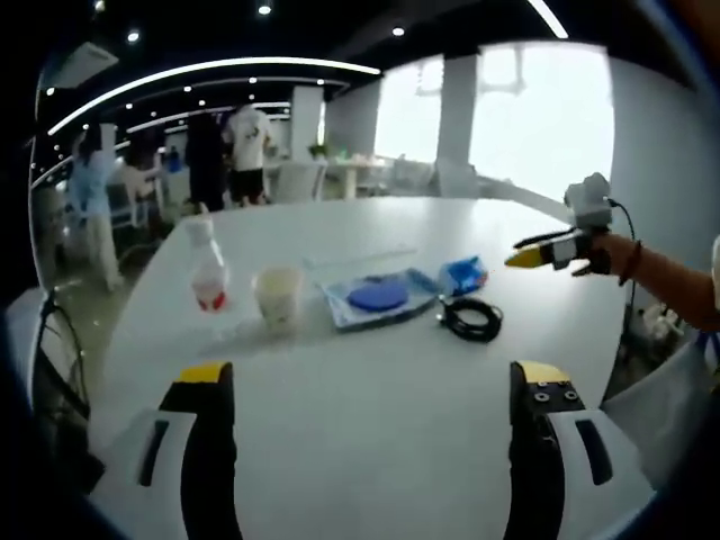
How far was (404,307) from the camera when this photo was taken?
38.6 centimetres

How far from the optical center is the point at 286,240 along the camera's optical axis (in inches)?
24.86

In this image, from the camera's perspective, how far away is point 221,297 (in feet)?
0.837

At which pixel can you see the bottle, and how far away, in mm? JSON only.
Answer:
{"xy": [204, 282], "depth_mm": 238}

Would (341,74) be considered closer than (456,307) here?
No

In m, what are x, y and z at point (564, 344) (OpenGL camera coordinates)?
(0.360, -0.150, -0.313)

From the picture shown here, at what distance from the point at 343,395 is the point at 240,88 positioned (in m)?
6.205

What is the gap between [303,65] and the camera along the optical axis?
3.513m

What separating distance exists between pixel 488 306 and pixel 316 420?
34.8 centimetres

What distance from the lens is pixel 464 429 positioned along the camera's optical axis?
204mm

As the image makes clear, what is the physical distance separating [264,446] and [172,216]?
11.521 ft

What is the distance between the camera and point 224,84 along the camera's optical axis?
3.236 meters

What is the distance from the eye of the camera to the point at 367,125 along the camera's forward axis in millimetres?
4331

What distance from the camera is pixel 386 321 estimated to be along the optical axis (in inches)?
14.63

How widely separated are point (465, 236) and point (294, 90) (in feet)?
18.439

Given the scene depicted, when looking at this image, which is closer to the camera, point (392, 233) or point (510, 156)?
point (392, 233)

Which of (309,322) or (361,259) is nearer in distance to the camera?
(309,322)

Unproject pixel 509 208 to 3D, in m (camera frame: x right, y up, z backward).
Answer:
(0.974, 0.385, -1.437)
